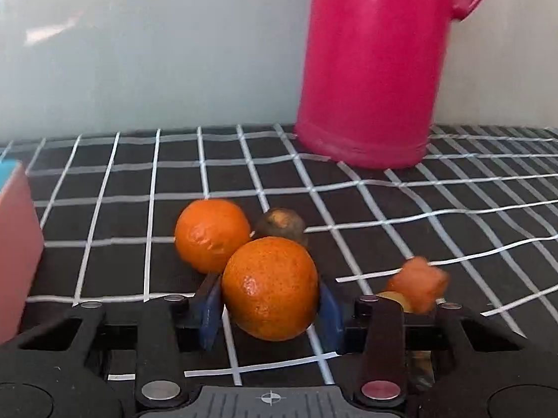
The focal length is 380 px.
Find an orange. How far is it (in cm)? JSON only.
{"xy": [270, 280], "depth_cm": 12.4}
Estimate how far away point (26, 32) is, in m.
0.30
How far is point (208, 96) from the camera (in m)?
0.39
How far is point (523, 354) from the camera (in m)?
0.06
